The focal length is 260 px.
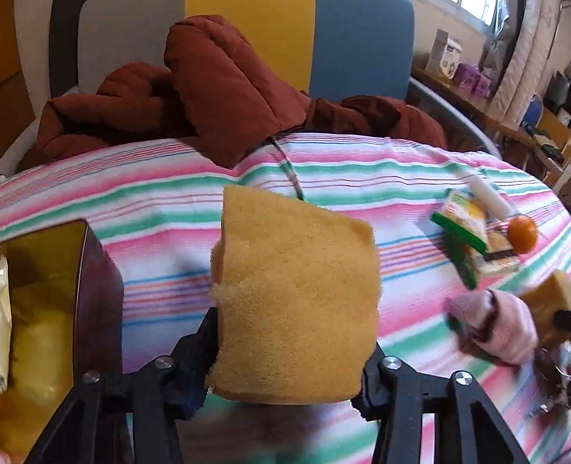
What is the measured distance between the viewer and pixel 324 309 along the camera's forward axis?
0.079m

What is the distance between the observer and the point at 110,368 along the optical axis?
9.7 centimetres

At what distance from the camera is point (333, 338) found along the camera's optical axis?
76 millimetres

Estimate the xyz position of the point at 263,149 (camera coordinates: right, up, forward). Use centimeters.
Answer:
(-2.3, 8.8, 26.3)

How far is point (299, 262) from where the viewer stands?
0.083 meters

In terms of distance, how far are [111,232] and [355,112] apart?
37.6 centimetres

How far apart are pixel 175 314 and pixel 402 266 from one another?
170mm

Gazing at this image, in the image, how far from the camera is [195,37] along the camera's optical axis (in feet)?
0.708

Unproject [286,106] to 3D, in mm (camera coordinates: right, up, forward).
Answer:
(3, 142, 264)

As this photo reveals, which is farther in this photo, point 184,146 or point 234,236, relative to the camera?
point 184,146

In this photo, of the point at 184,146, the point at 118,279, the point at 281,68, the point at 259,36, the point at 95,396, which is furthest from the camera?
the point at 281,68

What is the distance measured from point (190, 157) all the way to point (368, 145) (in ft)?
0.703

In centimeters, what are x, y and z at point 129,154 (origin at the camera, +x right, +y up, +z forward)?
(-17.8, 9.2, 24.8)

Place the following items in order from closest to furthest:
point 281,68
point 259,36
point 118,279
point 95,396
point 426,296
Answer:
point 95,396 < point 118,279 < point 426,296 < point 259,36 < point 281,68

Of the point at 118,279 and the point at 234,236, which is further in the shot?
the point at 118,279

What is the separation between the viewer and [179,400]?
2.33 inches

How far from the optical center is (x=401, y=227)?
0.215 metres

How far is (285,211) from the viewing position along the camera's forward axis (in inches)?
3.72

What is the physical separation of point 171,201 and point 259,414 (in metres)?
0.176

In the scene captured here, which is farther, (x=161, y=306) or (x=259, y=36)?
(x=259, y=36)

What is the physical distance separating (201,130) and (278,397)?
0.245m

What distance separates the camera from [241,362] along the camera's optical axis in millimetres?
71

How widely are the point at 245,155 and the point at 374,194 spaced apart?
137 mm
